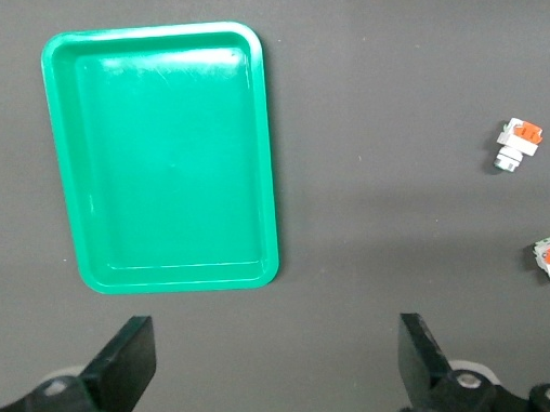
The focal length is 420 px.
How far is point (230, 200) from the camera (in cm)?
55.1
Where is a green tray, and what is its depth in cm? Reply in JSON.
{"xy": [264, 154], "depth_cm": 50.9}
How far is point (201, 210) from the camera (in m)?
0.55
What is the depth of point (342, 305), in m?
0.58
